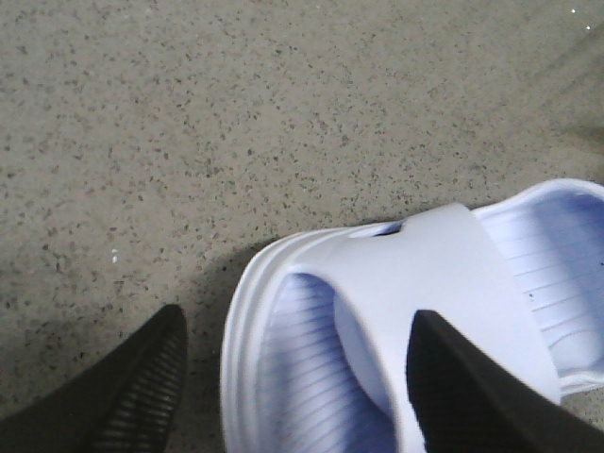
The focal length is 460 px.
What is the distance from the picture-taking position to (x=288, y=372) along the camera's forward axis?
156 mm

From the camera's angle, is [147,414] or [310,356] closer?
[147,414]

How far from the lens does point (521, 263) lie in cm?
22.7

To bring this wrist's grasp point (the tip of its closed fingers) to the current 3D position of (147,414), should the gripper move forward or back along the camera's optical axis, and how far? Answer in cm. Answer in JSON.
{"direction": "back", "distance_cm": 3.0}

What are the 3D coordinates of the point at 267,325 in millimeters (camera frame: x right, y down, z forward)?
(-12, 40, 158)

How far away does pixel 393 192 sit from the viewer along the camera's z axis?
0.28 meters

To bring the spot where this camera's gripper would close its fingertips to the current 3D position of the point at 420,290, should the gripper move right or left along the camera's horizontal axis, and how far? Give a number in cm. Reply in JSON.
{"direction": "right", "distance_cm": 4.5}

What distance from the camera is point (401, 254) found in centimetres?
18.3

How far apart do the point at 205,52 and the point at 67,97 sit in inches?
3.12

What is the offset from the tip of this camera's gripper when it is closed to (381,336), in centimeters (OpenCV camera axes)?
(2.8, 1.2, 4.6)

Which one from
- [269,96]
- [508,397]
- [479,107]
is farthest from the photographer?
[479,107]

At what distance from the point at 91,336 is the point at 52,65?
121 millimetres

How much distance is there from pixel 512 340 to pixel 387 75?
8.22 inches

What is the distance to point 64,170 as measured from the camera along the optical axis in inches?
7.45

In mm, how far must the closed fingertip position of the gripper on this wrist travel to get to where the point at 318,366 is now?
52

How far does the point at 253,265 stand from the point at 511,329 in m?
0.10

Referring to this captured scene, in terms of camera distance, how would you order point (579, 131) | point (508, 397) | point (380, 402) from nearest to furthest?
point (508, 397), point (380, 402), point (579, 131)

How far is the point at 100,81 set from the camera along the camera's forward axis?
0.707 feet

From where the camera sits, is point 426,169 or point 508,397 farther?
point 426,169

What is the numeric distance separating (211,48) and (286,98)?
0.05 m

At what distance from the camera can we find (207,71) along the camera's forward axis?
249 mm

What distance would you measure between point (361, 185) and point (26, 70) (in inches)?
6.75

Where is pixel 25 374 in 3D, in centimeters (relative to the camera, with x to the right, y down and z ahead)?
(-9.0, 5.4, 15.3)

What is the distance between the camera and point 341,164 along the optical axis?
265 mm

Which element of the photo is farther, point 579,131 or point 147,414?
point 579,131

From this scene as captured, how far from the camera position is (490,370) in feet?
0.28

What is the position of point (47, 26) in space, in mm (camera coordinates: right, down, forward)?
(-117, -83, 215)
